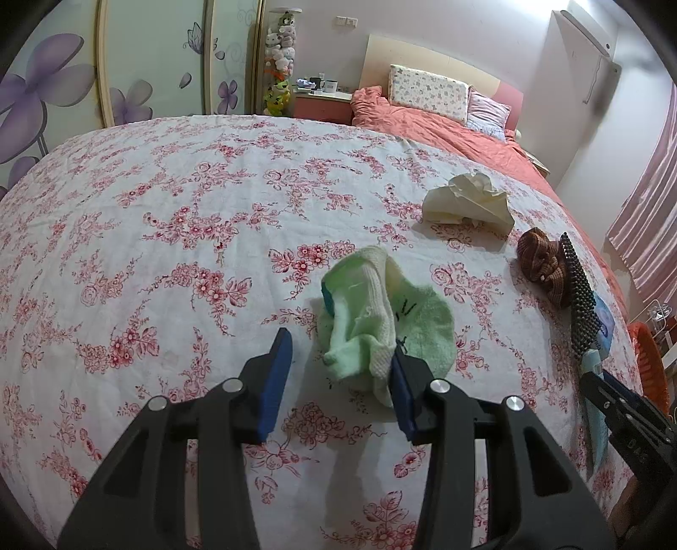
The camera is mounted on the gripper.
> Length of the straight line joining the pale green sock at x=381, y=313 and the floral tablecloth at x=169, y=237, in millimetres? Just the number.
149
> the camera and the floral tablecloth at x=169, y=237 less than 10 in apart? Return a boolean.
true
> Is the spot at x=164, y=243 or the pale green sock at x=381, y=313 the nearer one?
pale green sock at x=381, y=313
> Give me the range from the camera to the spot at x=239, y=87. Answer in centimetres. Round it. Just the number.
144
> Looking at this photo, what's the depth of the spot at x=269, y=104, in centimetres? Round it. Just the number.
168
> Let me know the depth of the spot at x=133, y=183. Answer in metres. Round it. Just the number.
0.19
